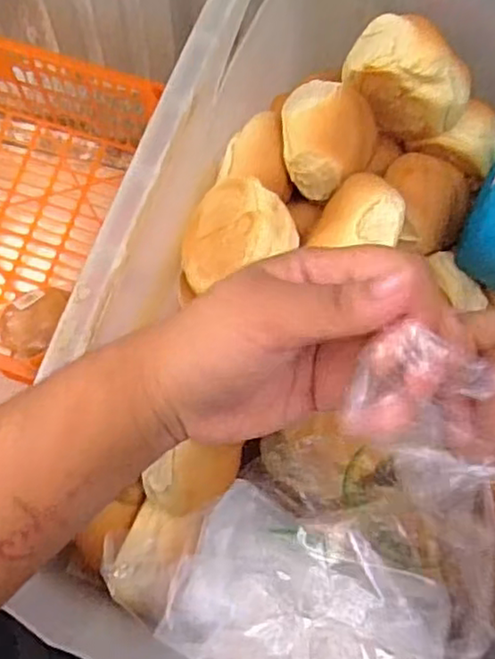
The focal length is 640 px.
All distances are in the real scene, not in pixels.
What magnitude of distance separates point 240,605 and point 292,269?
0.257 m

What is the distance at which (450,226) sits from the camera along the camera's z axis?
0.457 metres

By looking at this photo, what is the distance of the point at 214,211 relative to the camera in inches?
15.84

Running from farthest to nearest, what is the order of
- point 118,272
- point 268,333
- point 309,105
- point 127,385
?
point 309,105
point 118,272
point 127,385
point 268,333

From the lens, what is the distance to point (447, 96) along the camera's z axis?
1.414 ft

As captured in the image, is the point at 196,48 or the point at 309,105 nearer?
the point at 196,48

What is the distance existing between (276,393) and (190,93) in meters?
0.193

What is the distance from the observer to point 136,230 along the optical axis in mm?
333

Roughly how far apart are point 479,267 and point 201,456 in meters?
0.241

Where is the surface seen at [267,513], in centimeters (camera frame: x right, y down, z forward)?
(1.2, 11.0, 38.7)

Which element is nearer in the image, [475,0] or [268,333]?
[268,333]

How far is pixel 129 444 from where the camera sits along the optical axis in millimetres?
242

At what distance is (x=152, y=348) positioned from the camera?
0.236 meters

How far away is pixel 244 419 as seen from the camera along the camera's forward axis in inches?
9.80

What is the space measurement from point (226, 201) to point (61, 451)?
0.702 ft

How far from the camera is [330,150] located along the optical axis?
1.336 feet

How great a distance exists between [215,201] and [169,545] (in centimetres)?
21.1

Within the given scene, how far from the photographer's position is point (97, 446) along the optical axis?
23.8 cm

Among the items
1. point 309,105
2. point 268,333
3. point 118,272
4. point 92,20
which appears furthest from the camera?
point 92,20

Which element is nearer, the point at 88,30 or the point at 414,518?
the point at 414,518

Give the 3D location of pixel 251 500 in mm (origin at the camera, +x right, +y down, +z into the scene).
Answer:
(2, 103, 388)

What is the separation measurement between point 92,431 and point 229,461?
140 millimetres

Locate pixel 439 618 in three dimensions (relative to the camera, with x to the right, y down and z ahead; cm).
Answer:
(10.1, 15.3, 34.7)
